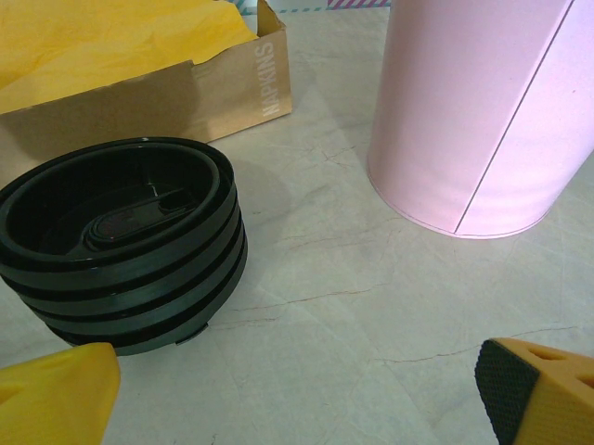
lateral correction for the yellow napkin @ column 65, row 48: left
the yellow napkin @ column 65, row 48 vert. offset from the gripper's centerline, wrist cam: up: 0.071 meters
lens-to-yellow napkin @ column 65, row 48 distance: 0.256 meters
